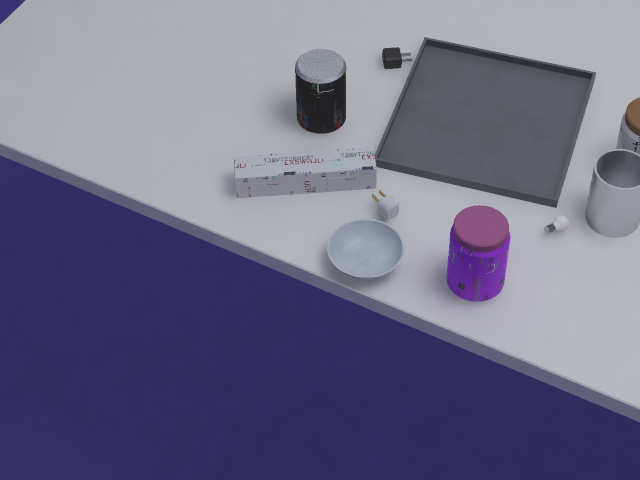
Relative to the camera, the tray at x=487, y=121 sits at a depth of 215 centimetres.
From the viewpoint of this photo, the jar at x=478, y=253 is 185 centimetres away.
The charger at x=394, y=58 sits 222 centimetres from the camera.
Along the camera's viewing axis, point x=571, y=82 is 220 centimetres out.
